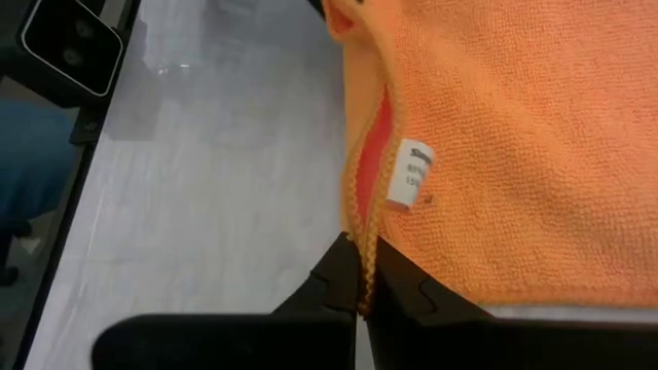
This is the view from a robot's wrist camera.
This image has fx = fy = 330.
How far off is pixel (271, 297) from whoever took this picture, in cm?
13.7 cm
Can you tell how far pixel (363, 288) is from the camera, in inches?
3.4 in
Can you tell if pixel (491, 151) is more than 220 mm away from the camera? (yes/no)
No
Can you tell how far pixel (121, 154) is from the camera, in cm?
17.7 cm
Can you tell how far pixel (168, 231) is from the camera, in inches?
6.2 in
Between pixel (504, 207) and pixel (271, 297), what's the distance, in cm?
9.7 cm
